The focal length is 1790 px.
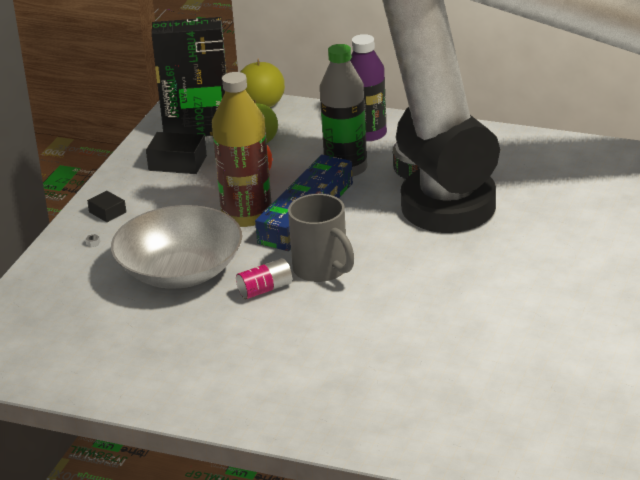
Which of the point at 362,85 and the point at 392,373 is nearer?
the point at 392,373

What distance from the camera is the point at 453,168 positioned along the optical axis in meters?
2.22

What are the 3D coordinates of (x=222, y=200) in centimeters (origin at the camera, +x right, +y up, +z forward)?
(-12.5, 5.1, 230.8)

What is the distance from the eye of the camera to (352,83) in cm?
233.6

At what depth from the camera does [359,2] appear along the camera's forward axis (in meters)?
2.76

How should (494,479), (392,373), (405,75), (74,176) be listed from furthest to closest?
(74,176), (405,75), (392,373), (494,479)

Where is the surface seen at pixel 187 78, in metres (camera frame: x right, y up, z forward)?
(-0.182, 0.222, 2.464)

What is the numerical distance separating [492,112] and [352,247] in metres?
0.61

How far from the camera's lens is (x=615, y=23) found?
2.16 m

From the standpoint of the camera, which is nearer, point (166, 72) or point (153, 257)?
point (153, 257)

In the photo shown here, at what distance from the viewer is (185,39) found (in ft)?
7.98

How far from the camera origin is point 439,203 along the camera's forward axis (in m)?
2.27

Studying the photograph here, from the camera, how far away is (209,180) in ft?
7.92

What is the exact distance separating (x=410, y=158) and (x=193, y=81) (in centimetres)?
36.4

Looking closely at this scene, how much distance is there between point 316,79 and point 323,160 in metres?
0.52

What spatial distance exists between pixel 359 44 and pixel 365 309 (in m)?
0.44

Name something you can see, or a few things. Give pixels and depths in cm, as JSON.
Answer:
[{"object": "mug", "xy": [319, 238], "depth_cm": 216.3}, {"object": "box", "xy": [307, 183], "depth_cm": 232.3}]

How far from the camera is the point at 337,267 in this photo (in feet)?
7.16
